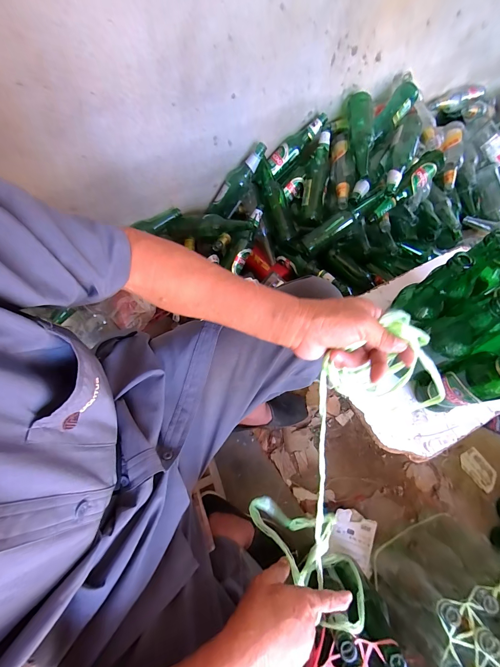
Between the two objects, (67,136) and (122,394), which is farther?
(67,136)

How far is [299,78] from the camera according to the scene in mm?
708

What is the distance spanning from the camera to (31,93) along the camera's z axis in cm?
48.0

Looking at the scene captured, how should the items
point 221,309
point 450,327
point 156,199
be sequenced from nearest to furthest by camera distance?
point 221,309, point 450,327, point 156,199

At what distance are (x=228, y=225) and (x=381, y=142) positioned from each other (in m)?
0.512

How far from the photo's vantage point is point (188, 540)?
38.9 cm

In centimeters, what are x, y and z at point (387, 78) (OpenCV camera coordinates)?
(39.9, -74.3, 84.1)

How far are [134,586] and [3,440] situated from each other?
0.247 meters

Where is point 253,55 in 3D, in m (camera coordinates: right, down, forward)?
(0.008, -0.600, 0.624)

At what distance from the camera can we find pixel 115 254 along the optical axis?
0.989 ft

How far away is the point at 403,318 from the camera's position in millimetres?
326

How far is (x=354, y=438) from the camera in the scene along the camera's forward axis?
0.793 metres

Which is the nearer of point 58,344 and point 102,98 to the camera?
point 58,344

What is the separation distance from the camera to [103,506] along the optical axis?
288 mm

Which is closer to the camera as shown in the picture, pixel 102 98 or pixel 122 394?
pixel 122 394

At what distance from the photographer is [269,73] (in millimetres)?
669

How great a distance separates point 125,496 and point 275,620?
209 mm

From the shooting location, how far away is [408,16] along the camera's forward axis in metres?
0.726

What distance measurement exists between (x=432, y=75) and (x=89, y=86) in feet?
3.335

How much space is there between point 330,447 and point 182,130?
2.855 ft

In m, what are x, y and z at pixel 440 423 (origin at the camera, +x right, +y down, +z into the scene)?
(0.350, 0.165, 0.531)

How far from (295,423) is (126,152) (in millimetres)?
774

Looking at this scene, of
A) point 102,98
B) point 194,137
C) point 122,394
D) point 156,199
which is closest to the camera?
point 122,394
